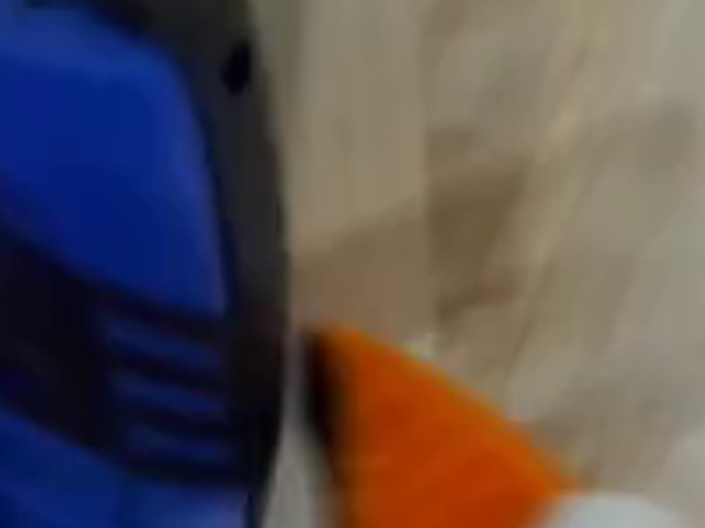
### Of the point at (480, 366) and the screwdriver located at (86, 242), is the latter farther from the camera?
nope

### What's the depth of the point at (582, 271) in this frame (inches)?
I'd estimate 8.6 inches.

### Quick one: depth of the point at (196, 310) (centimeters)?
Somewhere near 17.9 centimeters.

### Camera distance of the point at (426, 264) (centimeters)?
Looks like 20.8 centimeters.

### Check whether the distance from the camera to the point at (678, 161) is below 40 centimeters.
yep

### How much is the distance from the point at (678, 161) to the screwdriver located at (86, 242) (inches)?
Around 3.6 inches, point to point.

